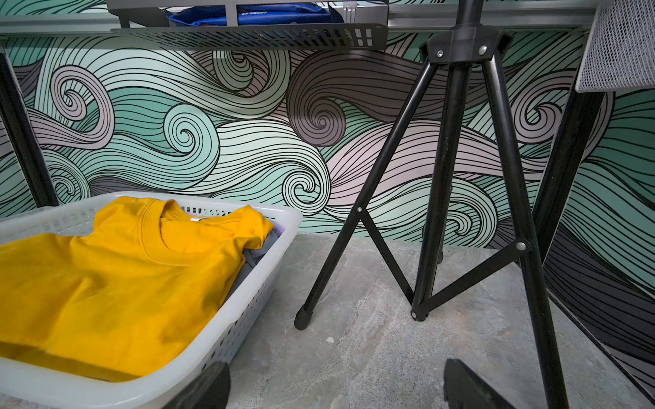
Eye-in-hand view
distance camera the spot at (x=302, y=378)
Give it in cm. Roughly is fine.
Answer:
23 cm
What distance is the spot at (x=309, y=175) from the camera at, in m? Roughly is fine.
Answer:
0.51 m
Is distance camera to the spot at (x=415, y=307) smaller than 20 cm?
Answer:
No
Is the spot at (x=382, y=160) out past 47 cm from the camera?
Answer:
No
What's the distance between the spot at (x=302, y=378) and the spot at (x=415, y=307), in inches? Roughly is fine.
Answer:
6 in
